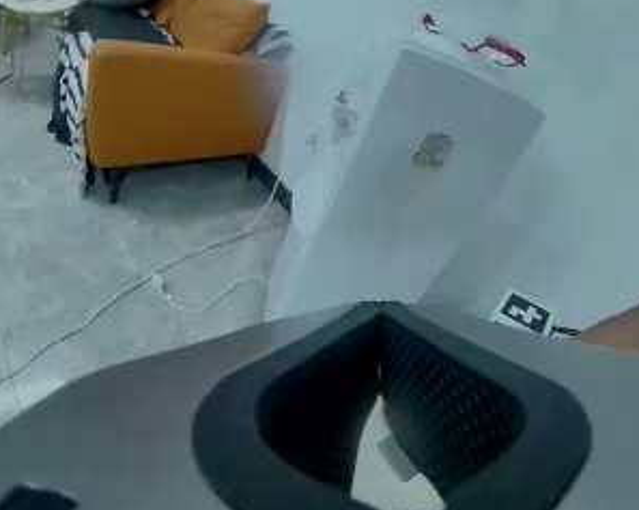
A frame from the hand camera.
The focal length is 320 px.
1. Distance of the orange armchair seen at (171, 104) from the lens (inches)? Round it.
35 inches.
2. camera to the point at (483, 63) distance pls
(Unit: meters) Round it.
0.41 meters.
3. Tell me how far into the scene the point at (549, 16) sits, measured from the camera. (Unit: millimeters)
333 millimeters.
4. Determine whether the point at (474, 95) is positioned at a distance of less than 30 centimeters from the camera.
No.
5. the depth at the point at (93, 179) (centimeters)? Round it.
104 centimeters.
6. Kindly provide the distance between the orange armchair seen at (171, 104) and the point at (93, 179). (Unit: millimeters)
415 millimeters.
